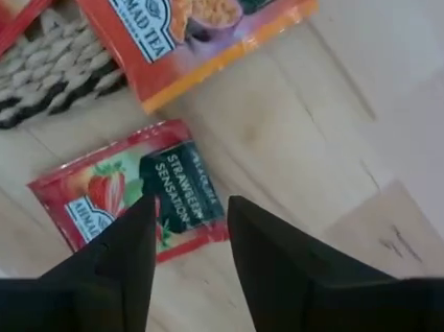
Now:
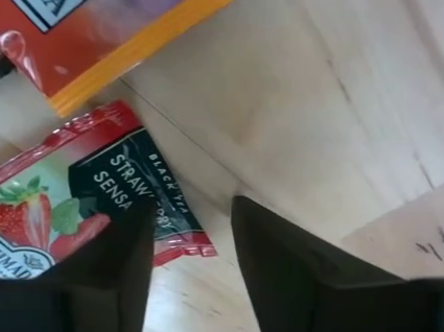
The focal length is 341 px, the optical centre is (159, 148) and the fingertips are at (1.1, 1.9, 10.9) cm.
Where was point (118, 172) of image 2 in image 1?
[171, 167]
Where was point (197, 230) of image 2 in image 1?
[220, 218]
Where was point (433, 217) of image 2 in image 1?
[386, 216]
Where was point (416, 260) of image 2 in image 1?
[383, 256]
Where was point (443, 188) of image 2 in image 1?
[387, 190]
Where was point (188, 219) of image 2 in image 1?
[216, 208]
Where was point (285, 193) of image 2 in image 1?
[280, 188]
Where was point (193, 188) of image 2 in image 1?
[221, 183]
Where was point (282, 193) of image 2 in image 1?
[278, 188]
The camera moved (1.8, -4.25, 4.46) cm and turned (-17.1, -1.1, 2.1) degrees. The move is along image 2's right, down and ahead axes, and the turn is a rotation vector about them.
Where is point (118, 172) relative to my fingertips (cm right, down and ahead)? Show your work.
Match in image 1: (171, 167)
Lens distortion: small
Without the rotation = (171, 167) rotated by (17.1, 1.1, -2.1) degrees = (177, 63)
Parallax in y = 63 - 172 = -109 px
Pixels from centre = 63 - 148 = -85 px
Depth = (focal length * move down - pixels from centre * move ahead) / parallax = (341 * (-4.25) - (-85) * 4.46) / (-109) = (-1449.25 - (-379.1)) / (-109) = -1070.15 / (-109) = 9.8 cm
Right of the camera = (x - centre x) * depth / focal length = (118 - 159) * 9.8 / 341 = -1.2 cm
Down from the camera = (y - centre y) * depth / focal length = (172 - 148) * 9.8 / 341 = 0.7 cm
Offset = (right, down, depth) - fingertips = (-1.2, 0.7, 9.8) - (1.1, 1.9, 10.9) = (-2.3, -1.2, -1.1) cm
Would the fingertips close on that exact spot? maybe
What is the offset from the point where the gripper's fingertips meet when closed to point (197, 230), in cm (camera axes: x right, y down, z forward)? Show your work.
Match in image 1: (220, 218)
Lens distortion: small
Without the rotation = (220, 218) rotated by (17.1, 1.1, -2.1) degrees = (226, 113)
Parallax in y = 113 - 230 = -117 px
Pixels from centre = 113 - 148 = -35 px
Depth = (focal length * move down - pixels from centre * move ahead) / parallax = (341 * (-4.25) - (-35) * 4.46) / (-117) = (-1449.25 - (-156.1)) / (-117) = -1293.15 / (-117) = 11.1 cm
Right of the camera = (x - centre x) * depth / focal length = (197 - 159) * 11.1 / 341 = 1.2 cm
Down from the camera = (y - centre y) * depth / focal length = (230 - 148) * 11.1 / 341 = 2.7 cm
Offset = (right, down, depth) - fingertips = (1.2, 2.7, 11.1) - (1.1, 1.9, 10.9) = (0.1, 0.8, 0.2) cm
Would the fingertips close on that exact spot? yes
